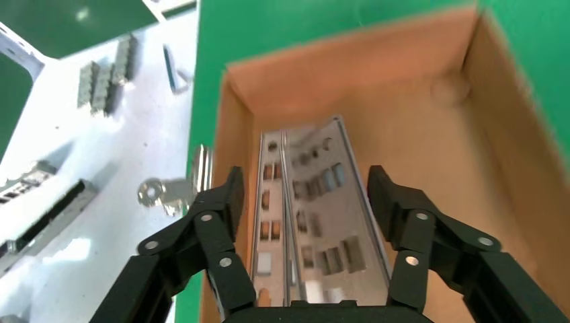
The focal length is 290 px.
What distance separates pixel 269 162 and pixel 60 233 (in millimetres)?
371

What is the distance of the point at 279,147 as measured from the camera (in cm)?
23.2

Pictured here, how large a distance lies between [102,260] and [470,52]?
45.0 cm

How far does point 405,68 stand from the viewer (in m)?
0.221

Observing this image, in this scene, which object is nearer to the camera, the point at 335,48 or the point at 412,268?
the point at 412,268

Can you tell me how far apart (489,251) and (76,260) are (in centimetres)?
46.1

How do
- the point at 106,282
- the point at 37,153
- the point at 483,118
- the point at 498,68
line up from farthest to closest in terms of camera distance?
the point at 37,153 > the point at 106,282 > the point at 483,118 > the point at 498,68

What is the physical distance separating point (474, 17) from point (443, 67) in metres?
0.041

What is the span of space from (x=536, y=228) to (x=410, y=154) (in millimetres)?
81

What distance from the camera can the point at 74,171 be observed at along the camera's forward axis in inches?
17.91

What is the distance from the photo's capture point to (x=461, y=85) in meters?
0.218

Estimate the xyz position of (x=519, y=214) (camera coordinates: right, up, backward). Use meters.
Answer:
(0.139, -0.029, -0.172)

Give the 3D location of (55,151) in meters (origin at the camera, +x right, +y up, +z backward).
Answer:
(-0.387, 0.022, -0.487)

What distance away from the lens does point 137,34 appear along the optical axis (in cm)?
56.1

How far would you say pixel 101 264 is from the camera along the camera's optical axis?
371 mm

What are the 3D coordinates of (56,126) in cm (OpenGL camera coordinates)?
(-40.7, 6.8, -51.3)

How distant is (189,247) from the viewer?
4.21 inches

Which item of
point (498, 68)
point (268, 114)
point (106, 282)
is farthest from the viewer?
point (106, 282)

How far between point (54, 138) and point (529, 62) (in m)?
0.648

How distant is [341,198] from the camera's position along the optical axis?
0.192 meters

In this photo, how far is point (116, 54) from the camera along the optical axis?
537mm

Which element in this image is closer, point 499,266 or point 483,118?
point 499,266

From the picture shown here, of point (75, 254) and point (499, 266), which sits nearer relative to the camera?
point (499, 266)
